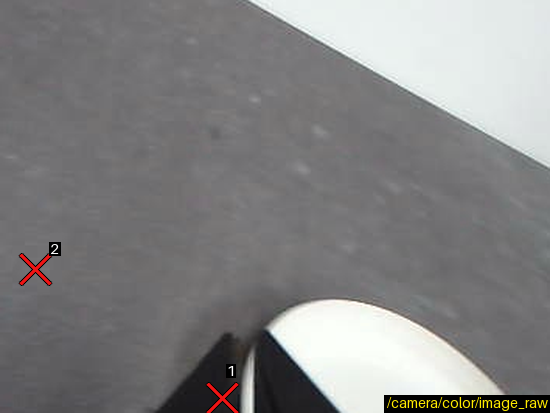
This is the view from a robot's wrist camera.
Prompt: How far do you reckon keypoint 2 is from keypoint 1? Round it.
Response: 10 inches

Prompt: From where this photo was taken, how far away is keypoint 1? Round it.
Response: 4 inches

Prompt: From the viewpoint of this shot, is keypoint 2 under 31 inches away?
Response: yes

